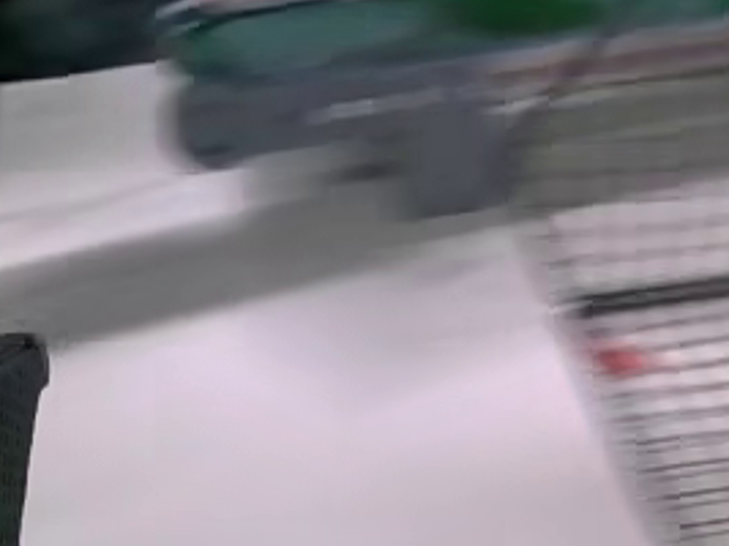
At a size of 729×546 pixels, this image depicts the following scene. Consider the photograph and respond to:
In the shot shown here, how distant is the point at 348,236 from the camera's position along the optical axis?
1.537 feet

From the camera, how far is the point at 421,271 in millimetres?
440

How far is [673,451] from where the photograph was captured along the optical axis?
0.341 m

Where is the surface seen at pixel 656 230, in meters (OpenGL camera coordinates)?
(0.120, 0.017, -0.451)

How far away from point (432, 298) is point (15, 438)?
13.32 inches

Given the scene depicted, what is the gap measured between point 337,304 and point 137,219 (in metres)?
0.129

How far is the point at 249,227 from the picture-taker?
0.485 meters

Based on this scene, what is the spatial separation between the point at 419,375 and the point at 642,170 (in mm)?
175

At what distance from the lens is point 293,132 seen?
437mm

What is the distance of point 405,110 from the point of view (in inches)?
17.63

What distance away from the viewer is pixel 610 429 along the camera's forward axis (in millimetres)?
352

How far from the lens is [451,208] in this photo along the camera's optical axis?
18.65 inches

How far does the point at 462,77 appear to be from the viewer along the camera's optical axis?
0.451 meters

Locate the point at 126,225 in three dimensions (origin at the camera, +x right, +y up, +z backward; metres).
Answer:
(-0.110, 0.022, -0.499)

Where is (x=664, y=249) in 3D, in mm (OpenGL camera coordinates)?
(120, 9, -438)
